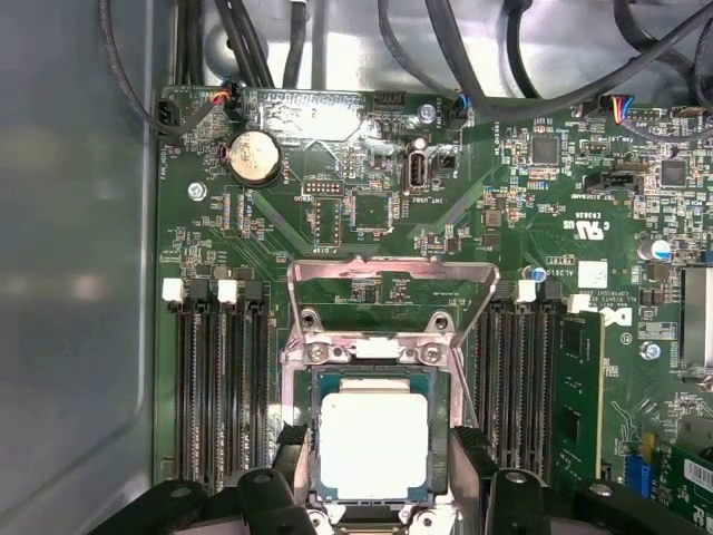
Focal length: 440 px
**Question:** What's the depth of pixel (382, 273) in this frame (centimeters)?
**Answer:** I'd say 18.7 centimeters.

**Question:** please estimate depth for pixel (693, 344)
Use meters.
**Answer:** About 0.187 meters.

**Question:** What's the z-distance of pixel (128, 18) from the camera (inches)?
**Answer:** 6.2 inches from the camera.

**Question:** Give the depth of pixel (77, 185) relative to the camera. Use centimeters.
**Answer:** Somewhere near 12.8 centimeters.

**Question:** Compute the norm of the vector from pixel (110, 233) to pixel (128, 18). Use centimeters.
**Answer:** Just about 7.9 centimeters.

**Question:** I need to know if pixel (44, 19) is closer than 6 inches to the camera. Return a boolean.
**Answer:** true

